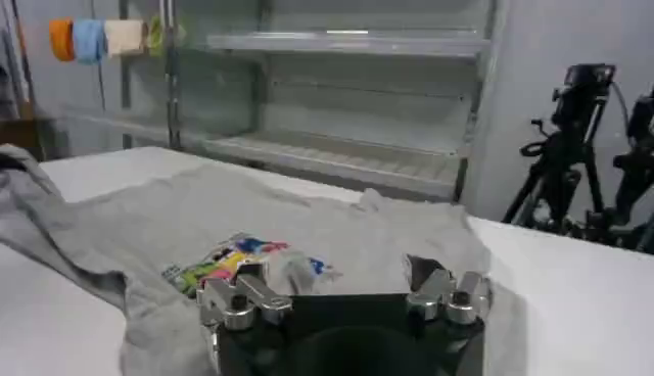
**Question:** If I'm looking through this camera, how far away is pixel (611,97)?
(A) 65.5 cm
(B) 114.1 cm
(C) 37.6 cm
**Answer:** (B)

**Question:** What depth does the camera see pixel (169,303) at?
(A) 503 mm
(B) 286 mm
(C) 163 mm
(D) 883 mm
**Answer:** (B)

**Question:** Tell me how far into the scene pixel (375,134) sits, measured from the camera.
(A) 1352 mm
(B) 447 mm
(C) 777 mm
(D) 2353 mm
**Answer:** (A)

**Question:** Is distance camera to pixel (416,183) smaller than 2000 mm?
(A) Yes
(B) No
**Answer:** (A)

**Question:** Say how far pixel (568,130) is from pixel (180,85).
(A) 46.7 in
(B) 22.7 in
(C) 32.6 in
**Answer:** (A)

